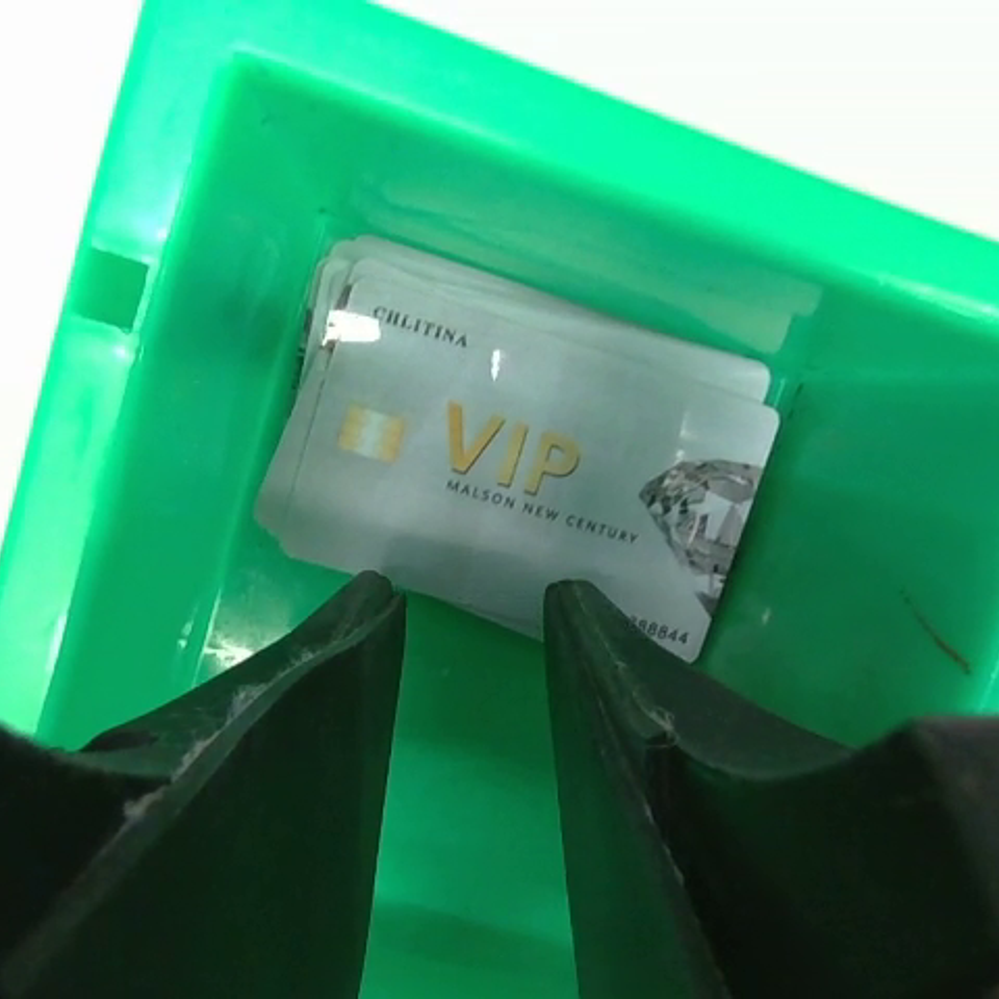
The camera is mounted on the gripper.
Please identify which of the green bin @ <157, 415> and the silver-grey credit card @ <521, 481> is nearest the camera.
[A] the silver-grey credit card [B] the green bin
[B]
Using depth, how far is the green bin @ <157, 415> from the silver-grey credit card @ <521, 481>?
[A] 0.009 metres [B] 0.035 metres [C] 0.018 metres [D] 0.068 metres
[D]
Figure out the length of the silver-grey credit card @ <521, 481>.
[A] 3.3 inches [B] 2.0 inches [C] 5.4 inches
[A]
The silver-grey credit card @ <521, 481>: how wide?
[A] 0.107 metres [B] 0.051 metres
[B]
